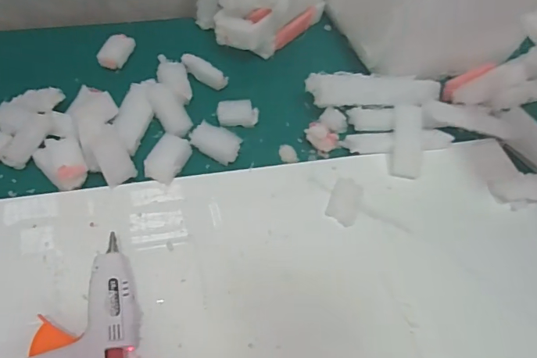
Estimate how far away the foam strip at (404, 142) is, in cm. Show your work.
Endpoints: (411, 104), (404, 178)
Physical size ~ 8.2 cm
Apparent size = sqrt((411 - 404)**2 + (178 - 104)**2) = 74 px
Focal length ~ 450 px
Depth = focal length * physical size / apparent size = 450 * 8.2 / 74 = 49.9 cm
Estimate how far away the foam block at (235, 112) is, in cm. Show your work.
Endpoints: (216, 113), (258, 113)
Physical size ~ 5.0 cm
Apparent size = 258 - 216 = 42 px
Depth = focal length * physical size / apparent size = 450 * 5.0 / 42 = 53.6 cm
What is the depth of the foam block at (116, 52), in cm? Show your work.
Endpoints: (126, 35), (105, 68)
Physical size ~ 5.0 cm
Apparent size = sqrt((126 - 105)**2 + (68 - 35)**2) = 39 px
Depth = focal length * physical size / apparent size = 450 * 5.0 / 39 = 57.7 cm
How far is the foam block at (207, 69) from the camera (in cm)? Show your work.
Endpoints: (182, 55), (225, 86)
Physical size ~ 6.6 cm
Apparent size = sqrt((225 - 182)**2 + (86 - 55)**2) = 53 px
Depth = focal length * physical size / apparent size = 450 * 6.6 / 53 = 56.0 cm
